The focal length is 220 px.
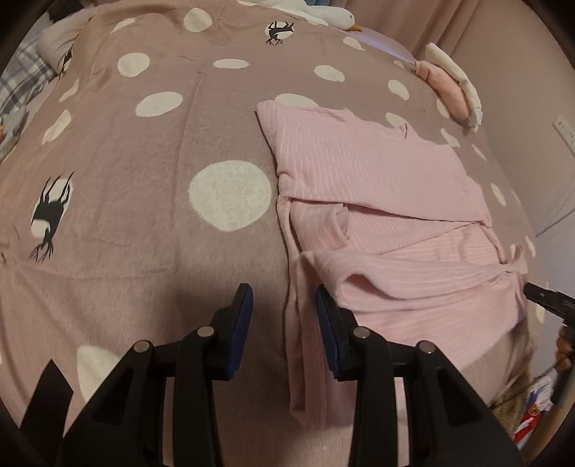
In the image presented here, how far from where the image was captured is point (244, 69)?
305mm

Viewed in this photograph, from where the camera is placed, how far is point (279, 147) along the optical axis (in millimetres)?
199

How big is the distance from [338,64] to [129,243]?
52.1 cm

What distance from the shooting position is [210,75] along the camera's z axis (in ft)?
0.899

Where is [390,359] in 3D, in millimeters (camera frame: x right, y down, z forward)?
(35, 42, 60)

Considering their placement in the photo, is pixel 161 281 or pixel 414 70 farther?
pixel 414 70

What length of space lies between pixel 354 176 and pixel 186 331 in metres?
0.193

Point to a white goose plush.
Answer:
[323, 14]

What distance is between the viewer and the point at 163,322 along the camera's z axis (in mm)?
111

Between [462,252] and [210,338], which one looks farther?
[462,252]

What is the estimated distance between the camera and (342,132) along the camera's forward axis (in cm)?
25.1

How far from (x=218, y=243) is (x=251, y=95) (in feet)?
0.761

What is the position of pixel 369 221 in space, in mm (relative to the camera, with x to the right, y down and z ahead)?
(71, -12, 186)

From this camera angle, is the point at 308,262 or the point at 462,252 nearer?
the point at 308,262

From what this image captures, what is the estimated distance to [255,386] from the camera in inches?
4.18

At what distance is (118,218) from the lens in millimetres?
135

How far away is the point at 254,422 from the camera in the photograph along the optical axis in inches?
3.67

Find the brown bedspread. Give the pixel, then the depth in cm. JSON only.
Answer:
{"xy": [143, 179], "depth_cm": 15.8}

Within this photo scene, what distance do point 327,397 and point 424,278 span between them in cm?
11.3
